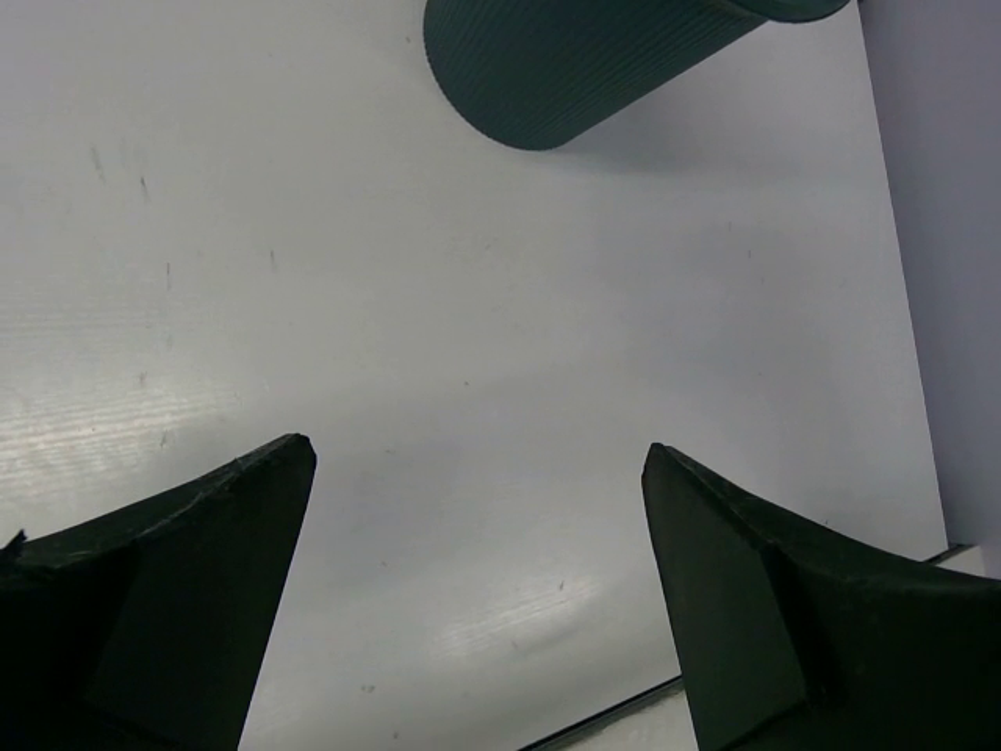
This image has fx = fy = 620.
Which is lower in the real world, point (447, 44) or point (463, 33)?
point (447, 44)
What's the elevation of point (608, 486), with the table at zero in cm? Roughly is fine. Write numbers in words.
zero centimetres
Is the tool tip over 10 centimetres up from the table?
yes
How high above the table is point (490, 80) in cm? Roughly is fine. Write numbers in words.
six centimetres
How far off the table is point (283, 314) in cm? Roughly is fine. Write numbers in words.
zero centimetres
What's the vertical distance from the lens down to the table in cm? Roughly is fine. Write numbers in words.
forty-two centimetres
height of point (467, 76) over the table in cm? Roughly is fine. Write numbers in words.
four centimetres
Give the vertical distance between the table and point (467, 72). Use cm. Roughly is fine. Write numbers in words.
four centimetres
